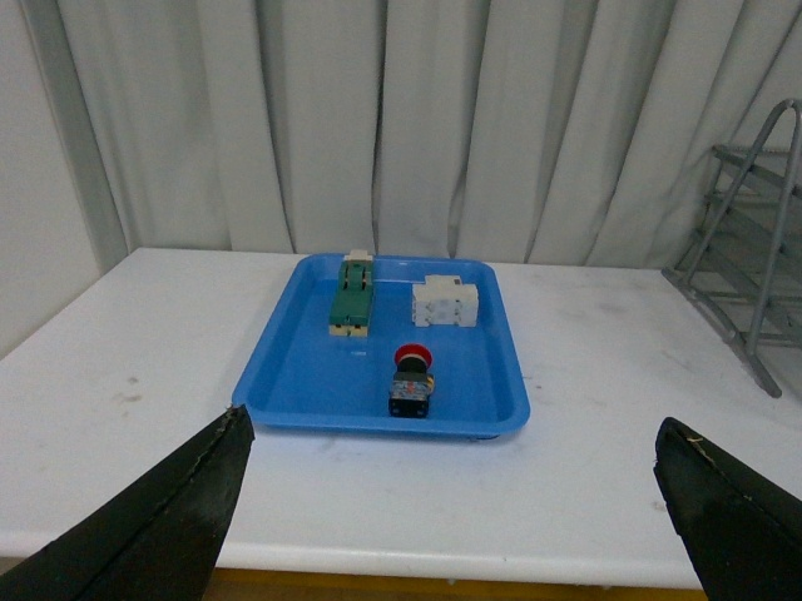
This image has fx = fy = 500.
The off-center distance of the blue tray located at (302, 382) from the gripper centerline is 4 inches left.
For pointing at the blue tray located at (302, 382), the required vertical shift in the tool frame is down.
